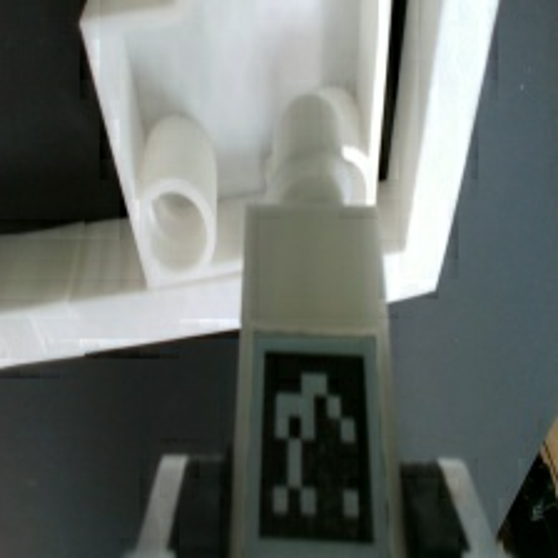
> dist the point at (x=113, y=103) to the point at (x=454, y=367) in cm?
23.4 centimetres
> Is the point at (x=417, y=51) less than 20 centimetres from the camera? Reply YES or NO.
YES
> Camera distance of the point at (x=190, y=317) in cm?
18.5 centimetres
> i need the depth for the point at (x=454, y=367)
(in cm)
27.4 centimetres
